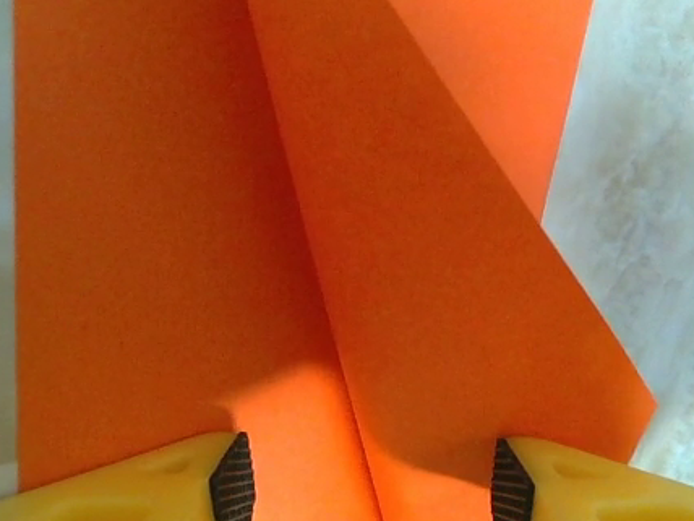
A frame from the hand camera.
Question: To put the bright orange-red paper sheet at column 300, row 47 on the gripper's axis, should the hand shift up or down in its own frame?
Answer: up

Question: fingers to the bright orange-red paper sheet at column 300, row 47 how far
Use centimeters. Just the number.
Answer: 6.0

